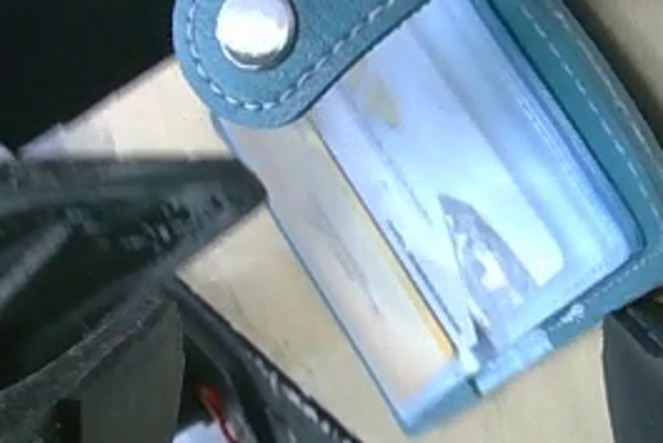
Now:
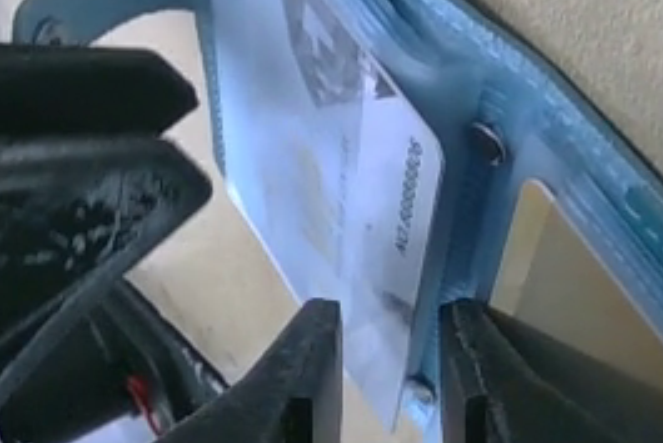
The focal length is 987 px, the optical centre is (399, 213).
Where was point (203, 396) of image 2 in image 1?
[276, 405]
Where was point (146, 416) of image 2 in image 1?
[219, 425]
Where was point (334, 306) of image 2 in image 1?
moved
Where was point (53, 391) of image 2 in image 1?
hidden
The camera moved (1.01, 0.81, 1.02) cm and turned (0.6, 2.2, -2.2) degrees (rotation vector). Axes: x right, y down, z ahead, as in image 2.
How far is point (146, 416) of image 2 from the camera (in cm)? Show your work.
Match in image 1: (219, 425)
Lens distortion: small
Corrected for the turn = (219, 425) rotated by (-0.6, -2.2, 2.2) degrees = (171, 430)
Parallax in x = 171 − 146 = 25 px
Pixels from centre = 171 − 399 = -228 px
Depth = (focal length × move right − pixels from centre × move ahead) / parallax = (987 × 1.01 − (-228) × 1.02) / 25 = (996.87 − (-232.56)) / 25 = 1229.43 / 25 = 49.2 cm
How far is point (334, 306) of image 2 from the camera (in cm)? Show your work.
Match in image 1: it moved, so can't triangulate
Depth ≈ 14.1 cm
